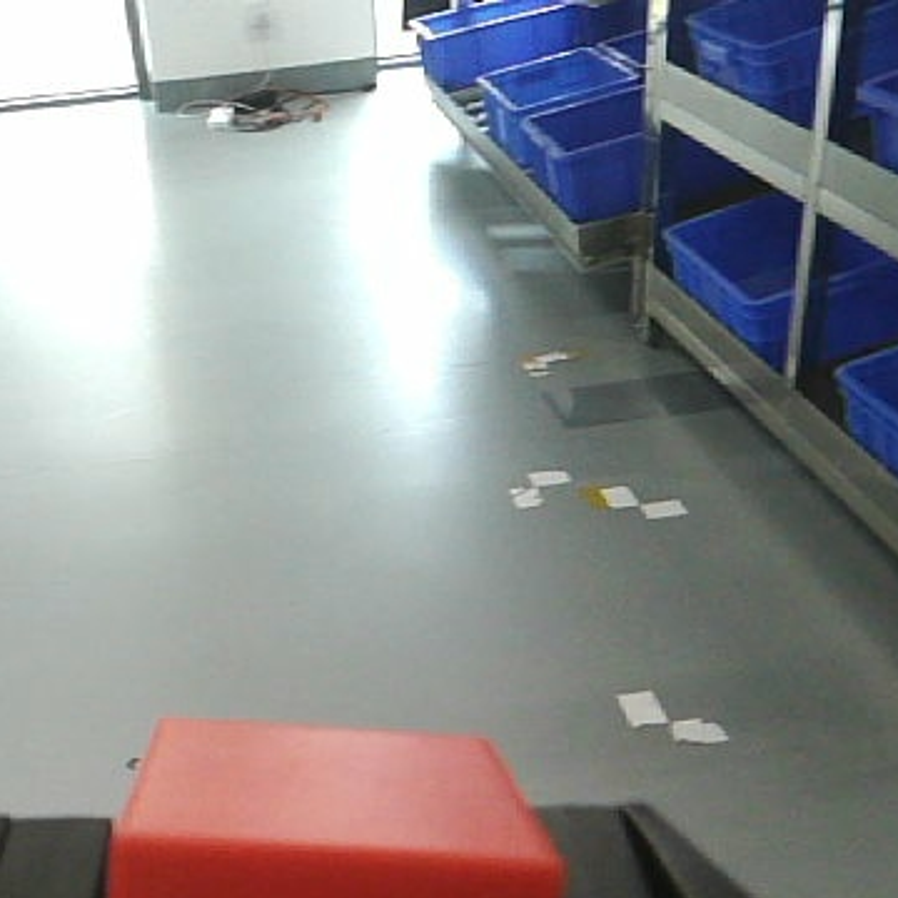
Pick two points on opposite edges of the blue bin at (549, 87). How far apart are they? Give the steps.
Physical span: about 35.6 cm
Edge pixels: (490, 133), (597, 51)
Span in pixels = sqrt((597 - 490)^2 + (133 - 51)^2) = 135 px
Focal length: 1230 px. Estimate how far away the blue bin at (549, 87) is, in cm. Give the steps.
Distance from the camera = focal length * physical span / span in pixels = 1230 * 35.6 / 135 = 324.4 cm
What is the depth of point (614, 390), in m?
2.439
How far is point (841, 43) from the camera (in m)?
1.713
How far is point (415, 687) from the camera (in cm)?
171.4
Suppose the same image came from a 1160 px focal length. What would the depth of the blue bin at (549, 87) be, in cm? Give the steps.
Distance from the camera = focal length * physical span / span in pixels = 1160 * 35.6 / 135 = 305.9 cm
